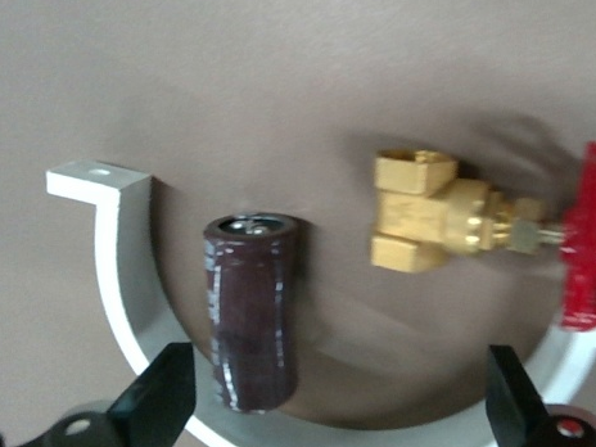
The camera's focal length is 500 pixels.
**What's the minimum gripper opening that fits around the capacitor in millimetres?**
26 millimeters

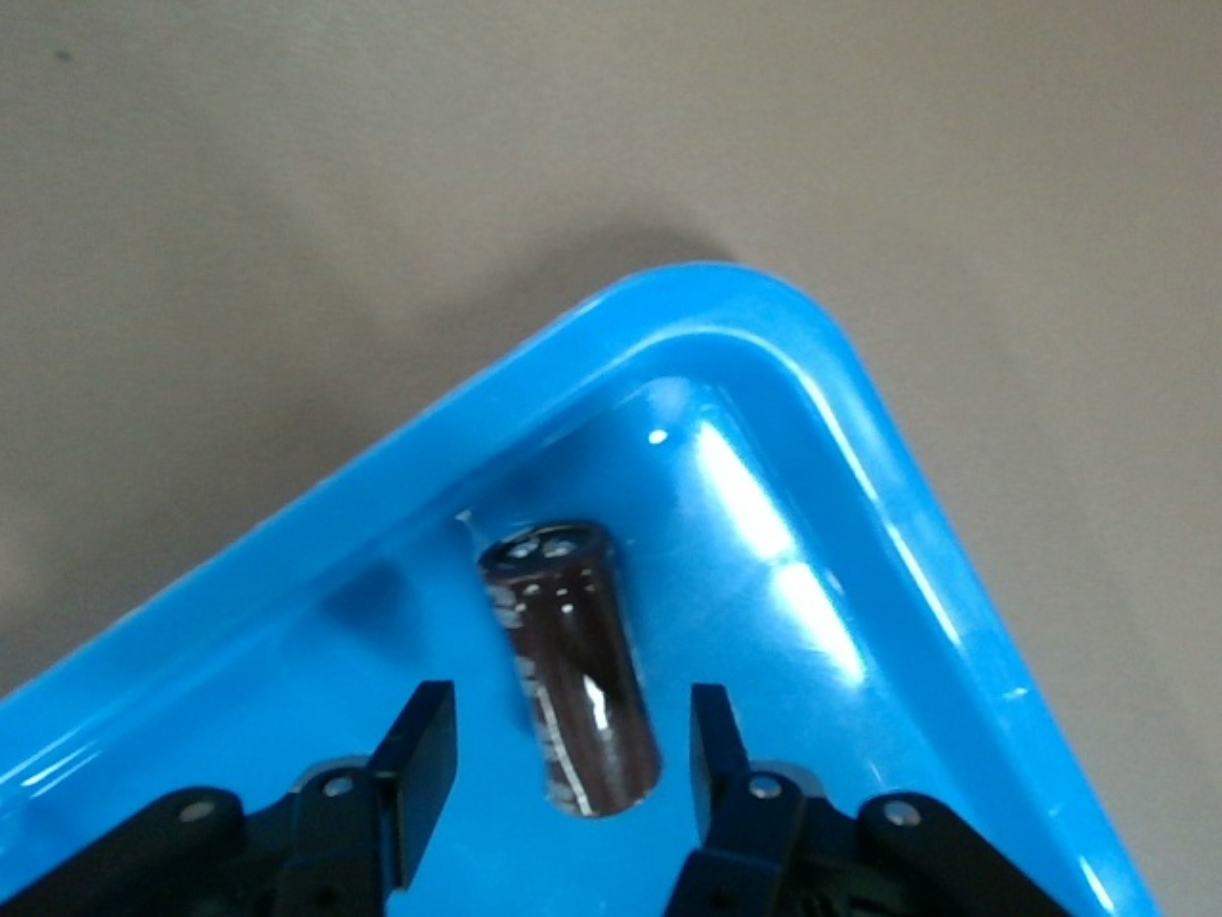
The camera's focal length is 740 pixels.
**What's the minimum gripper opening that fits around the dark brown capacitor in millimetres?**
24 millimeters

